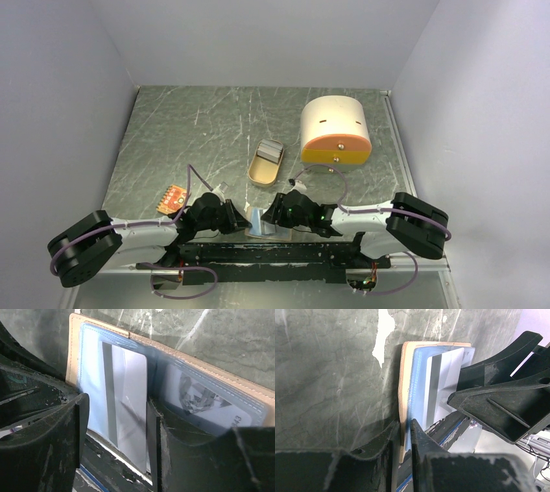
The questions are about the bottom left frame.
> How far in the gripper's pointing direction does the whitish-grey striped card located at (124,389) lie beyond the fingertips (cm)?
about 0.8 centimetres
